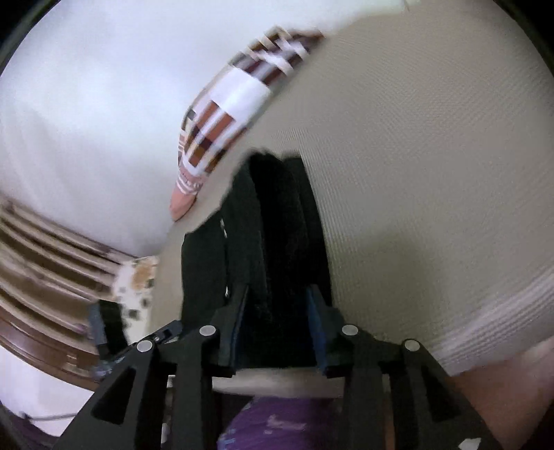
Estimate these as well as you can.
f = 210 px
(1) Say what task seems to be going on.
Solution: Handling or folding fabric
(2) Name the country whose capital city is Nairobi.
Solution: Kenya
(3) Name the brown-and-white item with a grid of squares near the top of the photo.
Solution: A checked cloth
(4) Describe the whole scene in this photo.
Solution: A black gripper reaches over a beige surface where a dark, rumpled piece of fabric lies. A brown-and-white checked cloth lies farther along the surface, and some purple material is visible near the bottom. The left side shows a pale area and blurry background items.
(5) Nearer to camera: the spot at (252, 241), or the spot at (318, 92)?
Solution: the spot at (252, 241)
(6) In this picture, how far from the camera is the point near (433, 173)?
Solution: 0.103 metres
